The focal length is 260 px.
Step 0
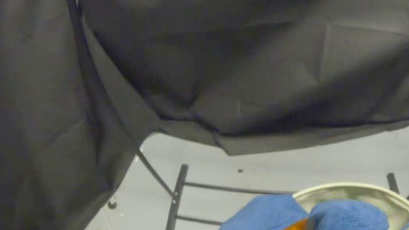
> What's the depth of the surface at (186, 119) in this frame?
126.7 centimetres
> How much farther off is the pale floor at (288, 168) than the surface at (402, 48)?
38.2 centimetres
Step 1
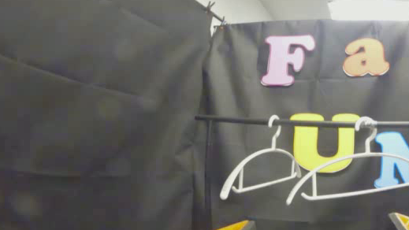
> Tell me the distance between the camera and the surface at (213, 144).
126.2 centimetres
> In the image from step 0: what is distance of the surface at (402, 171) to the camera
83.6 centimetres
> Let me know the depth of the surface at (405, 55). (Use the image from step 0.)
69.2 centimetres
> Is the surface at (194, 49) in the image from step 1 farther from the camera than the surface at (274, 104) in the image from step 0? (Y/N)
Y
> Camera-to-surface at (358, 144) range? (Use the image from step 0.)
100.4 centimetres
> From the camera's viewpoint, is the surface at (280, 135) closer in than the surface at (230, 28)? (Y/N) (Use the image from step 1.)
Y
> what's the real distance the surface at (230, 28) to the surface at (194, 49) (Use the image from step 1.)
24.4 centimetres
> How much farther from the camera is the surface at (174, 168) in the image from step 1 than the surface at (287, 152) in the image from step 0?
17.7 centimetres
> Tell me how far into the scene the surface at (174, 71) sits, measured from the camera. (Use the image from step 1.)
134.0 centimetres
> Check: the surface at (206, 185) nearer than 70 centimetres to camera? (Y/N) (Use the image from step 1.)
N
